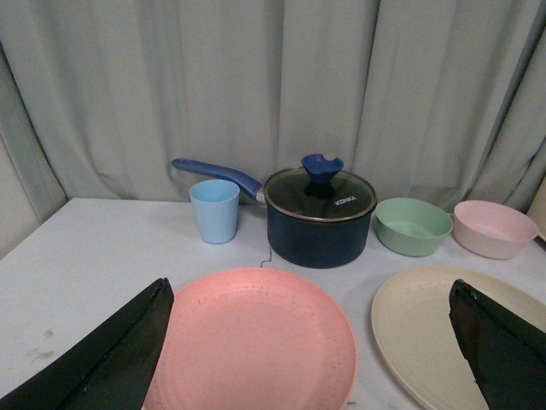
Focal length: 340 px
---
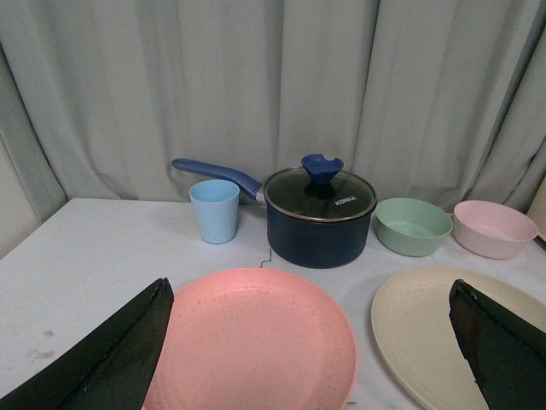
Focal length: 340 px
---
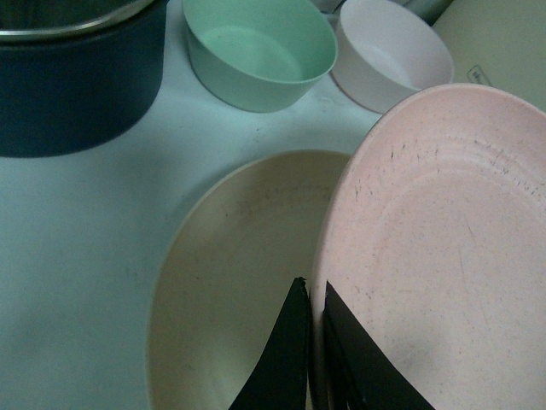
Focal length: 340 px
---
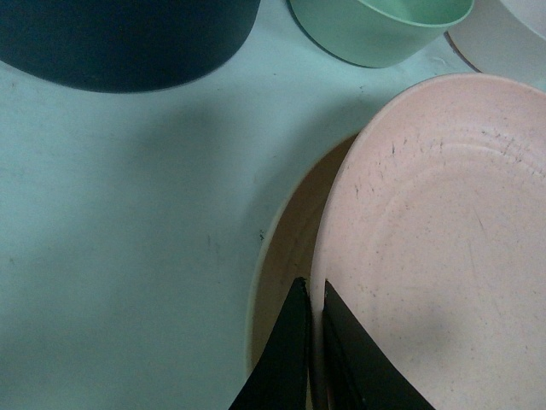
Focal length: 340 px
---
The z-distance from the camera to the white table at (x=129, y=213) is 147 millimetres.
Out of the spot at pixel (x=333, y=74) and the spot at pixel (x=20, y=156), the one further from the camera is the spot at pixel (x=333, y=74).
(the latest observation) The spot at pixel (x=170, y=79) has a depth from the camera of 170 millimetres.
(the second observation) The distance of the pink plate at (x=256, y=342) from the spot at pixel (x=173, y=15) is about 447 millimetres.
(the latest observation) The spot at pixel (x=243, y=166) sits 172 millimetres from the camera.
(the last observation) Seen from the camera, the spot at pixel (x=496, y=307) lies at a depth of 146 millimetres.
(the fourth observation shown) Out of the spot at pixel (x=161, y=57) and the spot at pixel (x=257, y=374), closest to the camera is the spot at pixel (x=257, y=374).
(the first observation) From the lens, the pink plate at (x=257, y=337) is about 394 millimetres away.
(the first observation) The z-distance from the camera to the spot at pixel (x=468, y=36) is 476 millimetres.
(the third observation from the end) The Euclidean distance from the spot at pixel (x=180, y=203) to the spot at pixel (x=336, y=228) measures 336 millimetres.
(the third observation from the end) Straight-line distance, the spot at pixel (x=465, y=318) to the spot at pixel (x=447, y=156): 568 millimetres.
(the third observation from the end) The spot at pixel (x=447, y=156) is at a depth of 587 millimetres.
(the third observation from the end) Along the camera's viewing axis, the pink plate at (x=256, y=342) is 389 millimetres out.
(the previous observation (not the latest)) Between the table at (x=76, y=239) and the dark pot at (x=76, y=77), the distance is 84 millimetres.
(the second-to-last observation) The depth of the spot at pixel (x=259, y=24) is 303 millimetres.
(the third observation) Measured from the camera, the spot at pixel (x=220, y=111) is 259 millimetres away.
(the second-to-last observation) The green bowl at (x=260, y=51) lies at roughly 300 millimetres from the camera.
